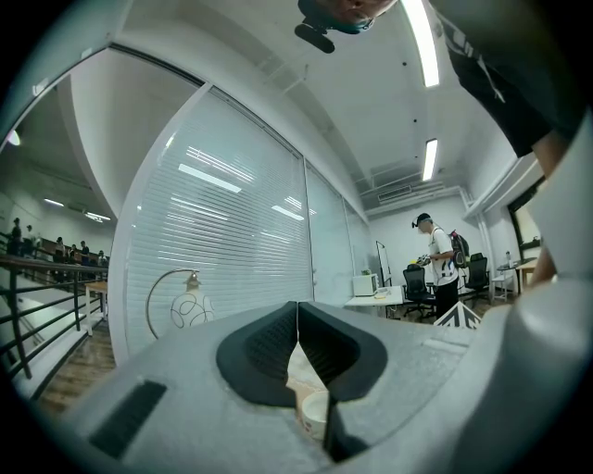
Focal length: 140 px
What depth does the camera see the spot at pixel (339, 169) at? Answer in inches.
90.3 in or so.
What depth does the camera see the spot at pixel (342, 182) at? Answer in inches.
88.6 in or so.
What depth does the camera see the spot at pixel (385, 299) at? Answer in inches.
50.2 in or so.
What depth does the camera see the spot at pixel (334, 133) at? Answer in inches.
78.8 in or so.
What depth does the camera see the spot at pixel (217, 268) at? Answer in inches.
20.8 in or so.
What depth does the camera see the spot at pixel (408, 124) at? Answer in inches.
62.8 in or so.
